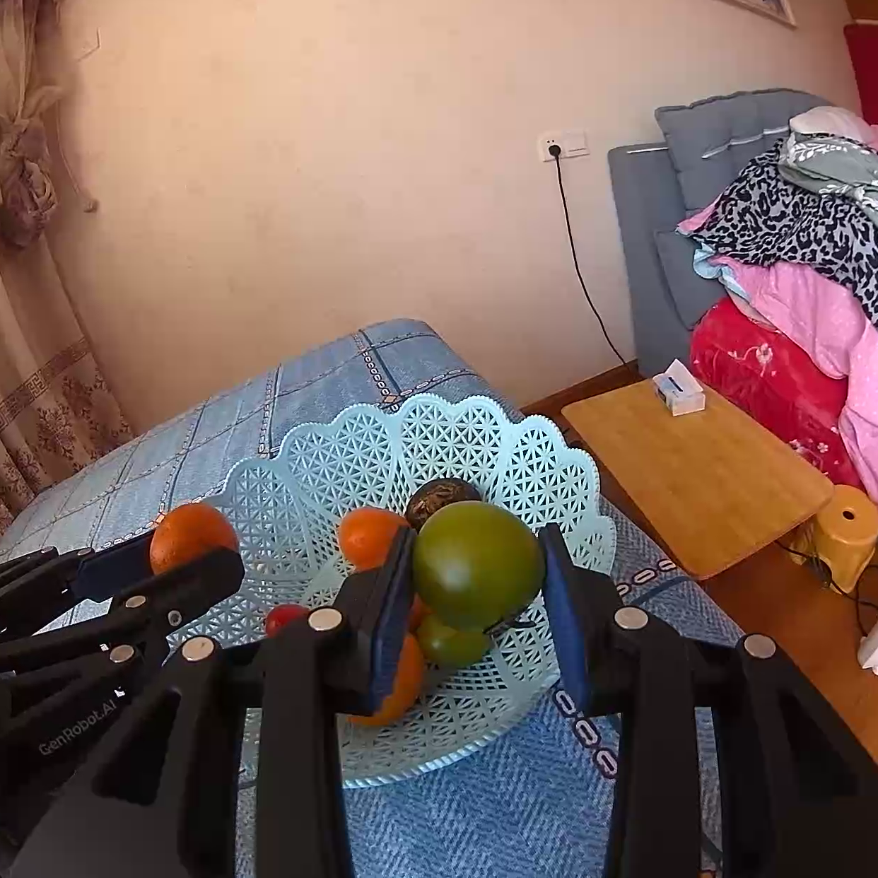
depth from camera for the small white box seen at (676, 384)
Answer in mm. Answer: approx. 1001 millimetres
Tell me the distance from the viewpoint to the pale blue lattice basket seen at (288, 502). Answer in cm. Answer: approx. 24.9 centimetres
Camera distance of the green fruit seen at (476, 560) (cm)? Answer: approx. 10.1 centimetres
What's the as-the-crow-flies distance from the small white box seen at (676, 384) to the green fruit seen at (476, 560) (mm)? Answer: approx. 1035 millimetres
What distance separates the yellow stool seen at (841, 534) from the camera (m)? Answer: approx. 0.696 metres
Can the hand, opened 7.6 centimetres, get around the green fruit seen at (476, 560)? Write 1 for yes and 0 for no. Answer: 1
